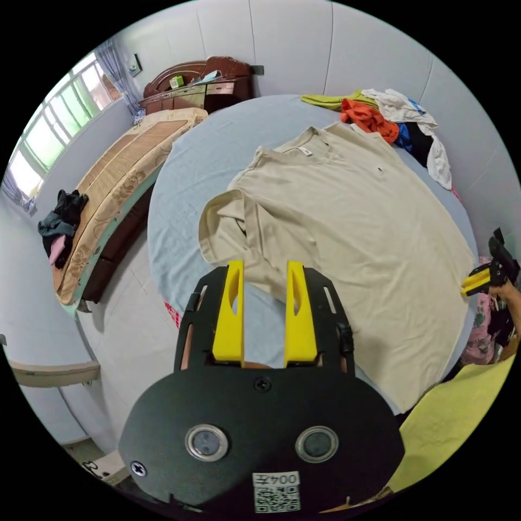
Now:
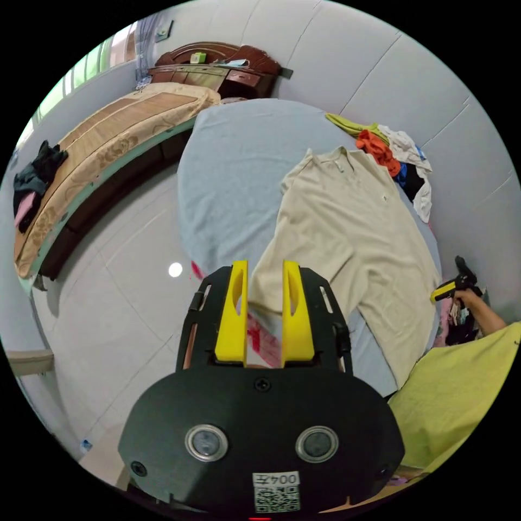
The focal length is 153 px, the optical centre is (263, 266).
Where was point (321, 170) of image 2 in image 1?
[279, 163]
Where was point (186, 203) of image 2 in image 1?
[151, 239]
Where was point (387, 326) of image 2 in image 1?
[375, 340]
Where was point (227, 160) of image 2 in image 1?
[181, 190]
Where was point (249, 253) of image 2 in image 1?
[190, 272]
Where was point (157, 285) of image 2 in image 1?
hidden
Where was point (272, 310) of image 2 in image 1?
hidden
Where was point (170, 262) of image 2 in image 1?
hidden
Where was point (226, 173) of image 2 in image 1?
[178, 204]
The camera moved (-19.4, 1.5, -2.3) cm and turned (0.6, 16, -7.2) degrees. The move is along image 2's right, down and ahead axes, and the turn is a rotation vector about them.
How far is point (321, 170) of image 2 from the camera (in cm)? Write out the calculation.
Same point in image 1: (279, 163)
Lens distortion: too large to triangulate
Depth by eye ~ 37.0 cm
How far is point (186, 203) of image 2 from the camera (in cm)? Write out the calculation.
Same point in image 1: (151, 239)
Lens distortion: too large to triangulate
Depth by eye ~ 24.8 cm
